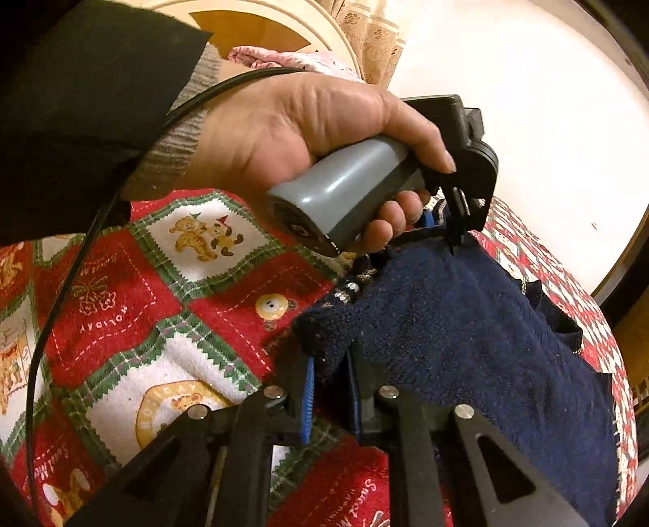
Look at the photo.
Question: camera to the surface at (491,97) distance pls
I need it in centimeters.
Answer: Around 108.2 cm.

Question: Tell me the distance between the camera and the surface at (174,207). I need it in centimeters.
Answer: I'd estimate 16.0 cm.

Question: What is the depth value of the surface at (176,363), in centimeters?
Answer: 8.9 cm or so.

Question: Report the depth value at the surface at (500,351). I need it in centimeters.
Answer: It's roughly 14.0 cm from the lens.

